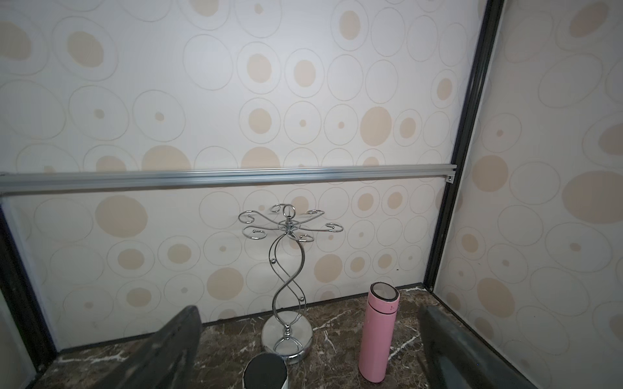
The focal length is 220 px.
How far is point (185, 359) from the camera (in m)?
0.081
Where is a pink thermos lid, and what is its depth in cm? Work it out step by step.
Position in the image: (384, 296)
Endpoints: (379, 312), (387, 284)
Apparent span = sqrt((387 - 379)**2 + (312 - 284)**2) = 29 px
True span ~ 5.9 cm
Depth = focal length * true span / apparent span = 220 * 5.9 / 29 = 44.8 cm
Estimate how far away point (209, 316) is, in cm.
67.0
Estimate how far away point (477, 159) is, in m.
0.686
